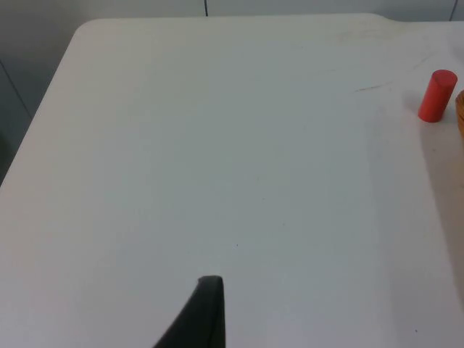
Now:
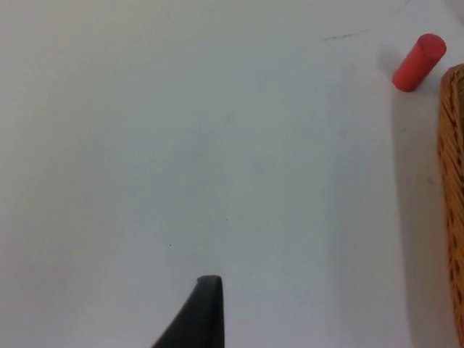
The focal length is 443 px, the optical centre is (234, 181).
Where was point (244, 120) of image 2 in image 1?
[293, 151]
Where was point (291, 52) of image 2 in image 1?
[327, 102]
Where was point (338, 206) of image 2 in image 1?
[381, 209]
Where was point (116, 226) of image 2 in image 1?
[191, 231]
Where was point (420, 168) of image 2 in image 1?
[453, 177]
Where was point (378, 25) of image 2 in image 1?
[400, 78]
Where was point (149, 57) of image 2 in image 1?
[213, 114]
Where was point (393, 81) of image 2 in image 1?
[419, 115]
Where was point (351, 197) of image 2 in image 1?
[393, 201]
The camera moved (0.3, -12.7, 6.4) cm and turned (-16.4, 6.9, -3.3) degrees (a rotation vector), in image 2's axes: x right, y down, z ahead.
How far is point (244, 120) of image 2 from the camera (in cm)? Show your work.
Same point in image 1: (293, 151)
Lens distortion: small
Corrected for the turn = (293, 151) rotated by (16.4, -6.9, 3.3) degrees = (246, 20)
Shift in y = 20 - 120 = -100 px
Pixels from centre = 20 - 181 = -161 px
Depth = (focal length * move down - pixels from centre * move ahead) / shift = (443 * (-12.7) - (-161) * 6.4) / (-100) = (-5626.1 - (-1030.4)) / (-100) = -4595.7 / (-100) = 46.0 cm
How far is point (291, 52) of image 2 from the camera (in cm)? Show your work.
Same point in image 1: (327, 102)
Lens distortion: small
Corrected for the turn = (327, 102) rotated by (16.4, -6.9, 3.3) degrees = (287, -32)
Shift in y = -32 - 52 = -84 px
Pixels from centre = -32 - 181 = -213 px
Depth = (focal length * move down - pixels from centre * move ahead) / shift = (443 * (-12.7) - (-213) * 6.4) / (-84) = (-5626.1 - (-1363.2)) / (-84) = -4262.9 / (-84) = 50.7 cm
